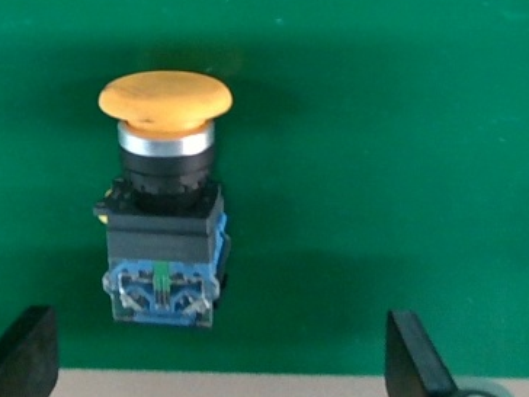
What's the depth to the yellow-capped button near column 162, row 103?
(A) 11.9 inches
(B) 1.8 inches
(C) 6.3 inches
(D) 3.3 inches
(C) 6.3 inches
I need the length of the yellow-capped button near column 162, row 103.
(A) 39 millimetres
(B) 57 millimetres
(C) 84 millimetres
(A) 39 millimetres
